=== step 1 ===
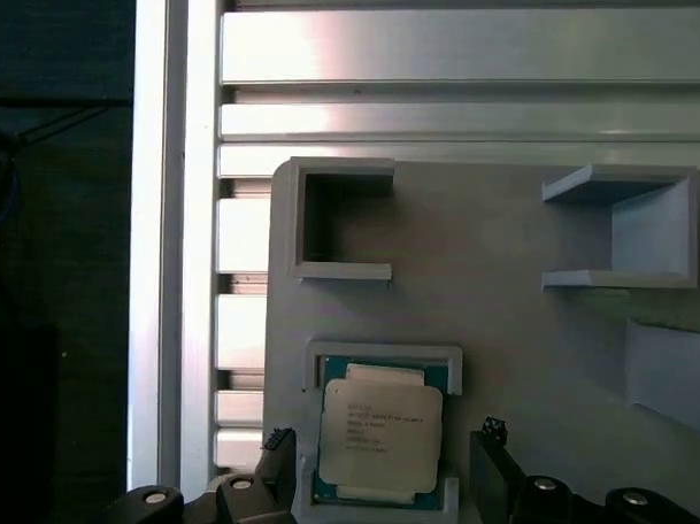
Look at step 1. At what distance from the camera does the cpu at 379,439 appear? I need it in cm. 16.3
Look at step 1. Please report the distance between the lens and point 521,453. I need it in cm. 17.6
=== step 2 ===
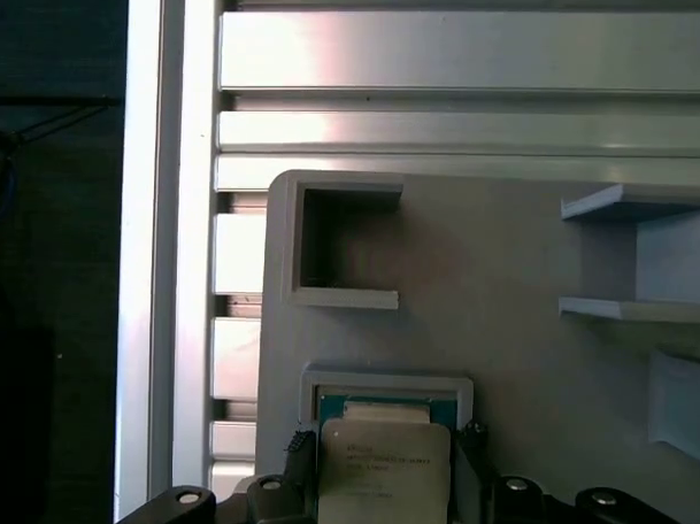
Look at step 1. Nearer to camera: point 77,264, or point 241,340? point 241,340
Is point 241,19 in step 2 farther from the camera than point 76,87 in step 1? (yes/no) no
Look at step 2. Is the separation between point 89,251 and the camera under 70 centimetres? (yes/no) no
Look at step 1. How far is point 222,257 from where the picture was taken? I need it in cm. 19.1
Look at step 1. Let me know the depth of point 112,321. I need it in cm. 104.5
